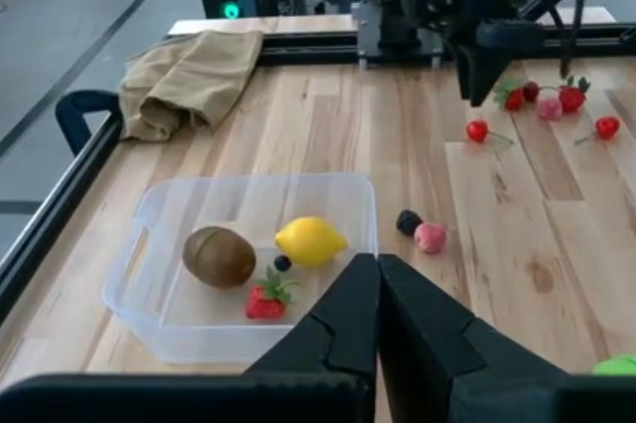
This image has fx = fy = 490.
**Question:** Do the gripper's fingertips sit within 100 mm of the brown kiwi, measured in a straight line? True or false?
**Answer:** False.

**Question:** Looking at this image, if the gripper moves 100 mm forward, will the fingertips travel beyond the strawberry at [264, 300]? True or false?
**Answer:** False.

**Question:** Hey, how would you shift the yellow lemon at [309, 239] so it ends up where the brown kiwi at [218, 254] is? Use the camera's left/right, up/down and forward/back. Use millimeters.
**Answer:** Left: 75 mm, then down: 11 mm, then back: 19 mm.

